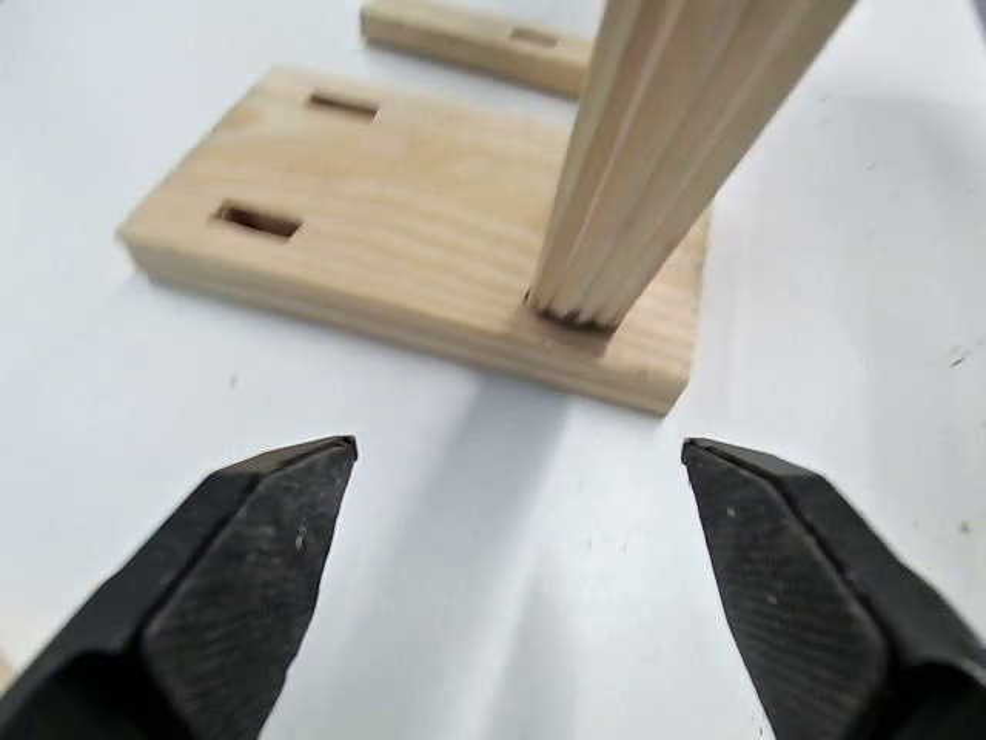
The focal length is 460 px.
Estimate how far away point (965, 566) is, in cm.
17.4
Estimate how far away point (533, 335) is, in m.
0.17
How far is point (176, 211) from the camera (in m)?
0.20
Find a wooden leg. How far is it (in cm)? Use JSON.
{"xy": [689, 76], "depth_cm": 9.1}
